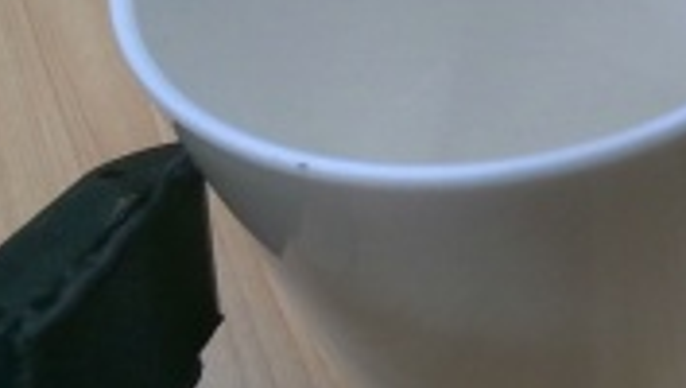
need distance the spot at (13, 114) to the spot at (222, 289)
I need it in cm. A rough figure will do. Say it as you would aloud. nine centimetres
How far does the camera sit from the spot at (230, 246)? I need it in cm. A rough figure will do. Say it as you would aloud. twenty centimetres
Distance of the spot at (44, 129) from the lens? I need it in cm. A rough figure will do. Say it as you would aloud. twenty-four centimetres
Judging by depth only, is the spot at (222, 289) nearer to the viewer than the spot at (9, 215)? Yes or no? yes
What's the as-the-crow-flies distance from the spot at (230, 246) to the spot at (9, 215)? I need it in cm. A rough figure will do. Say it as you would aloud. six centimetres
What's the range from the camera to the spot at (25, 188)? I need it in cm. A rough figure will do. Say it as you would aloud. twenty-three centimetres
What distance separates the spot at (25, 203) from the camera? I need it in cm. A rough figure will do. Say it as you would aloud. twenty-two centimetres
